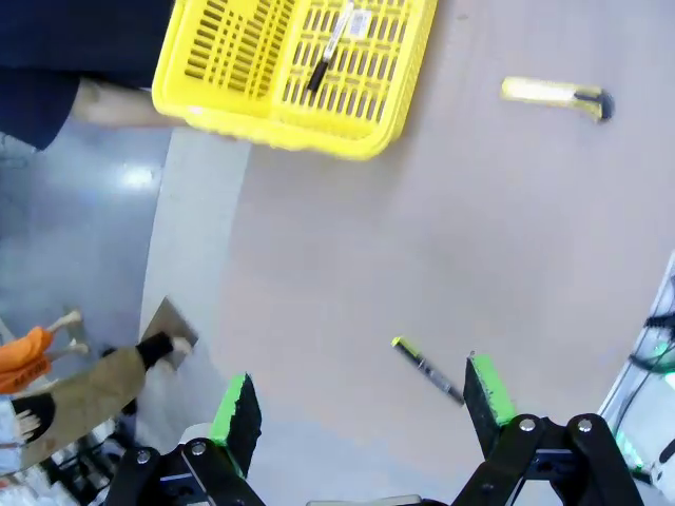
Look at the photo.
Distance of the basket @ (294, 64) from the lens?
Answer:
47.8 cm
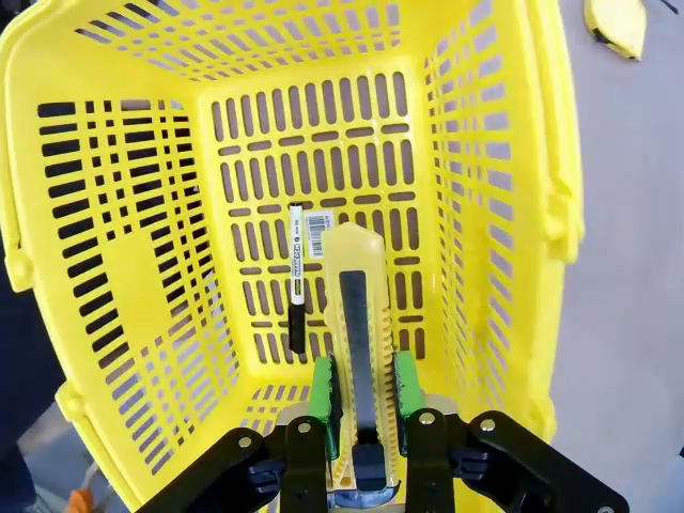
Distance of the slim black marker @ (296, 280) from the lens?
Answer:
33.6 cm
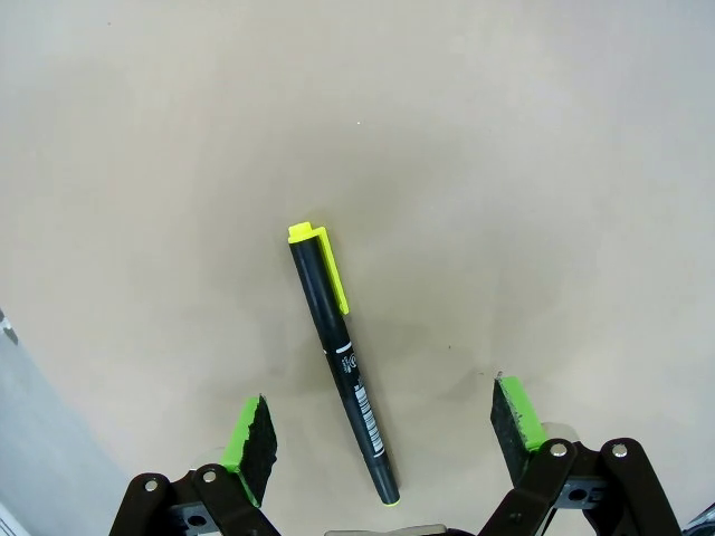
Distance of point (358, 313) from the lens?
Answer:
15.9 cm
